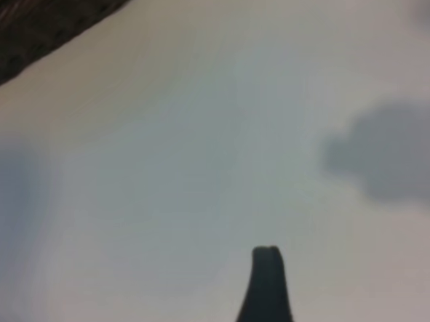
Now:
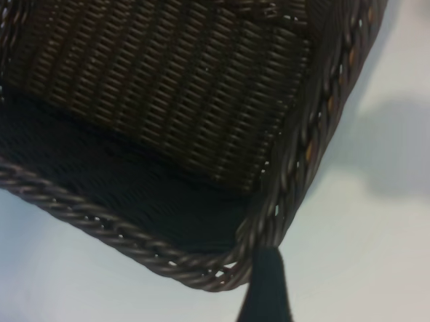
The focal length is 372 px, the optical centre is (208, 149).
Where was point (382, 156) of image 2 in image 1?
[377, 160]
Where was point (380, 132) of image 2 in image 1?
[375, 137]
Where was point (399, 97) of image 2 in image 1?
[394, 102]
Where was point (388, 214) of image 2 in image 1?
[384, 218]
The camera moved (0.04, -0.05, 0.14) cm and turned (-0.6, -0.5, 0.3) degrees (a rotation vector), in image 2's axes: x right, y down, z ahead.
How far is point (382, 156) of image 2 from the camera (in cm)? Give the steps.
In image 1: (377, 160)
Lens distortion: small
Corrected for the turn = (377, 160) rotated by (0.6, 0.5, -0.3) degrees = (381, 155)
Disparity in x = 381 - 382 = -1 px, too small to triangulate
Depth by eye ≈ 27.9 cm
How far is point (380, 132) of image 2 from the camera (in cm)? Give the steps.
In image 1: (375, 137)
Lens distortion: small
Corrected for the turn = (375, 137) rotated by (0.6, 0.5, -0.3) degrees = (379, 132)
Disparity in x = 379 - 380 = -1 px, too small to triangulate
Depth by eye ≈ 28.3 cm
